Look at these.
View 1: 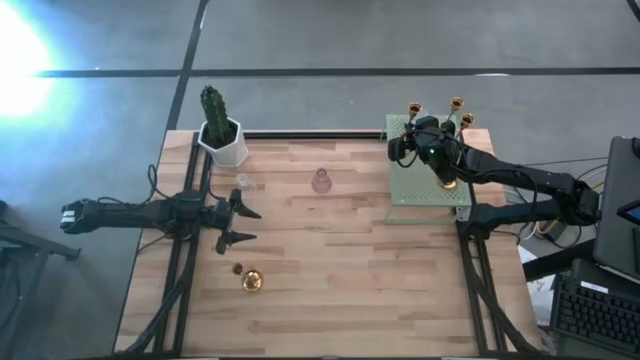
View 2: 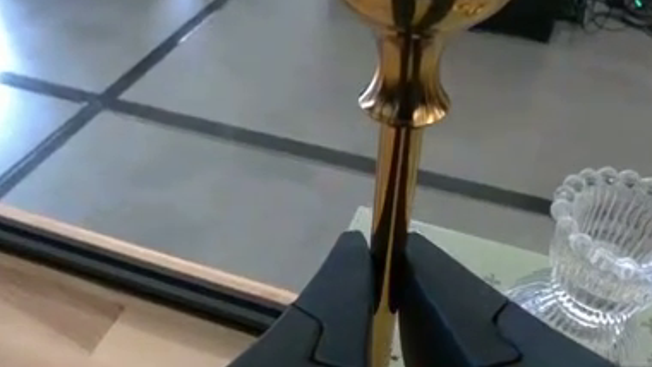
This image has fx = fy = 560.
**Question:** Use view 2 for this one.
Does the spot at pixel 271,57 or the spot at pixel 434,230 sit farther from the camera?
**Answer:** the spot at pixel 271,57

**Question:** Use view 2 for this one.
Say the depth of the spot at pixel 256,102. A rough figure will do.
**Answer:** 2.1m

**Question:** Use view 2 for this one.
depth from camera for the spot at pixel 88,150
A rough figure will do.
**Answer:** 1.9m

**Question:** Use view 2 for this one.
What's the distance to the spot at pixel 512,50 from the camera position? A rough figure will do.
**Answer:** 2.3m

